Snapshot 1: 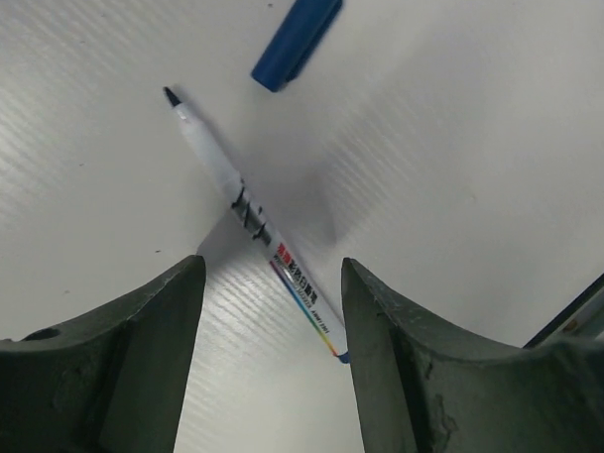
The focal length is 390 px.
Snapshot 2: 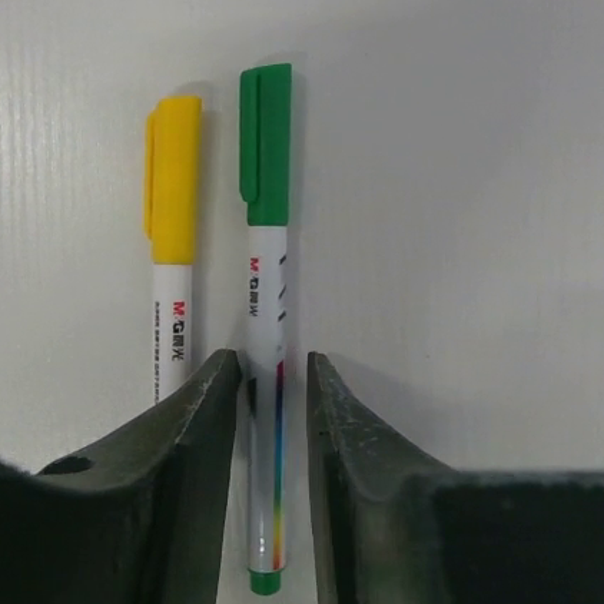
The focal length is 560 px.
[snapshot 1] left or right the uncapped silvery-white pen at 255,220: Left
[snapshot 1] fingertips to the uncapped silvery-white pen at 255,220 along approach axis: 0.012 meters
